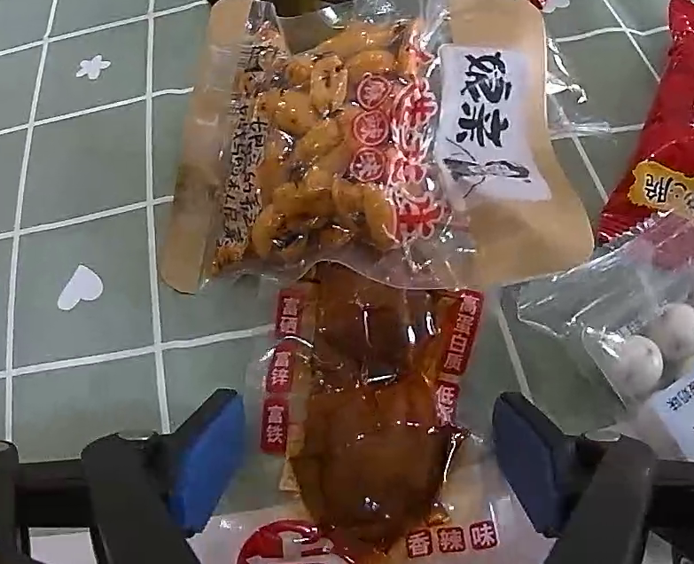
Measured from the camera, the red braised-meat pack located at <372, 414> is 15 cm away.
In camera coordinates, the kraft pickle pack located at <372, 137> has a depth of 16 cm.
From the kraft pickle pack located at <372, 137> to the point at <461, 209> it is 3 cm.
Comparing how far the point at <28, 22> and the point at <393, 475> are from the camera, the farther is the point at <28, 22>.
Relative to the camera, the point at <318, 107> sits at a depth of 17 cm.
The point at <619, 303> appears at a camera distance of 17 cm.
